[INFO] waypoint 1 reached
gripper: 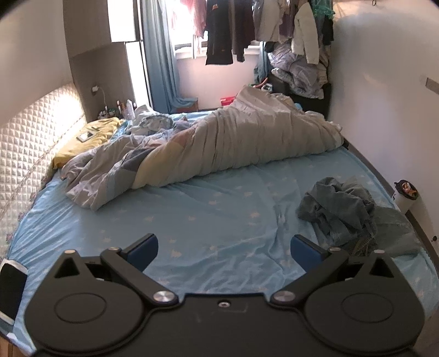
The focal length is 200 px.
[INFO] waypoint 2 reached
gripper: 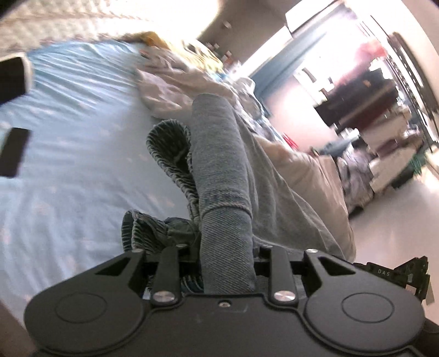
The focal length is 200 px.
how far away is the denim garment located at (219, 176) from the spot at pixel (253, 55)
81 inches
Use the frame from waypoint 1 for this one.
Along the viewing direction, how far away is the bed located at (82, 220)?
27 inches
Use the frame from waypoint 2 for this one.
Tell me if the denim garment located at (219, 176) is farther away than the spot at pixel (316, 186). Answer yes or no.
no
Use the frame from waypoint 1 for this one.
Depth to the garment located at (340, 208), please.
19 inches
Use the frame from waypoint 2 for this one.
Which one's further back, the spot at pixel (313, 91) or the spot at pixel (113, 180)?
the spot at pixel (313, 91)
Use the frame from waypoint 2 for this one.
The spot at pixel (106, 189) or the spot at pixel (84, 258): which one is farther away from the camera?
the spot at pixel (106, 189)
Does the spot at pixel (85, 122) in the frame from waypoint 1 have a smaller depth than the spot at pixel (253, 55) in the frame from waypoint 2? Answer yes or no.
yes
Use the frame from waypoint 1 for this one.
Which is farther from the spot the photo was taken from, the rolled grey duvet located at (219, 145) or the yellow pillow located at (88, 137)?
the yellow pillow
